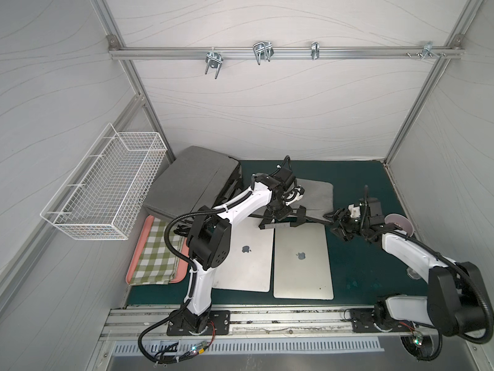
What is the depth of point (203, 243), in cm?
53.6
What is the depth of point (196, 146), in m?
1.192
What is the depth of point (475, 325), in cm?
42.5
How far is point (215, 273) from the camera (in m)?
0.556
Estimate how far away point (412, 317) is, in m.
0.563
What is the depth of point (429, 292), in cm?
46.6
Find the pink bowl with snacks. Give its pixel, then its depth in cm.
(396, 218), 95.9 cm
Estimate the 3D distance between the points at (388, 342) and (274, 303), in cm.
38.3
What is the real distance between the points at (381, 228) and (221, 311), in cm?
59.2
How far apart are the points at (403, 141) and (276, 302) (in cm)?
96.0
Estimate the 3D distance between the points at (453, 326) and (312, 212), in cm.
53.3
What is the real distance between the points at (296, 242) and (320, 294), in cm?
20.6
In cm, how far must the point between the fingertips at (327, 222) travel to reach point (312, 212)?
6.7
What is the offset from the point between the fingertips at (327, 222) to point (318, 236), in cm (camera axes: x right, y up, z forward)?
-2.5, -6.9, 5.3
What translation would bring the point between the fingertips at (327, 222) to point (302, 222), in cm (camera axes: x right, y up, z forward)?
-9.7, -0.6, 2.6
